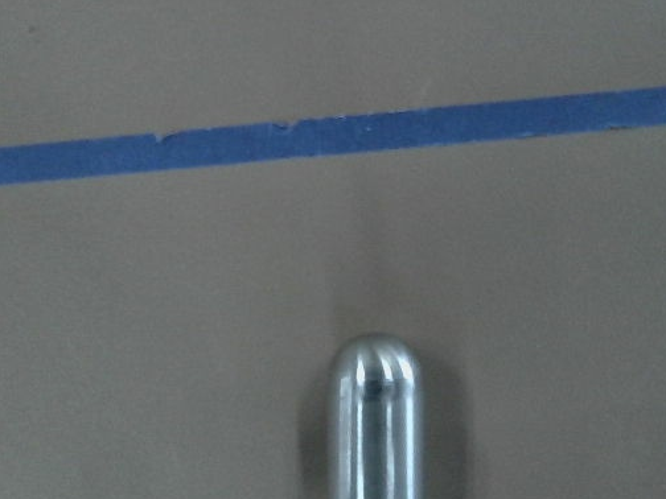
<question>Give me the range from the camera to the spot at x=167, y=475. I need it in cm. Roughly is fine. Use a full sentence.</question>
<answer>Along the camera's viewing axis, the spot at x=167, y=475 is 17 centimetres out.</answer>
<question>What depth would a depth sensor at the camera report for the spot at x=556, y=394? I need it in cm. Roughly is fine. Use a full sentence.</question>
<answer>The spot at x=556, y=394 appears at a camera distance of 16 centimetres.</answer>
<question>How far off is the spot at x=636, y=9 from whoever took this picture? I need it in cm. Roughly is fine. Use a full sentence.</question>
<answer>From where the picture was taken, the spot at x=636, y=9 is about 16 centimetres away.</answer>
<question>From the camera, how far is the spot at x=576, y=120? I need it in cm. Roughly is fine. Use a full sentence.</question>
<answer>The camera is separated from the spot at x=576, y=120 by 16 centimetres.</answer>
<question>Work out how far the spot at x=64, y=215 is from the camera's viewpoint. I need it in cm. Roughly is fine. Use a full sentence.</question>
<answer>In camera coordinates, the spot at x=64, y=215 has a depth of 16 centimetres.</answer>
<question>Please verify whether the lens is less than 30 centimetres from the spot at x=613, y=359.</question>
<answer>yes</answer>
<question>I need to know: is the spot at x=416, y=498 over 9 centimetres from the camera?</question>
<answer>yes</answer>
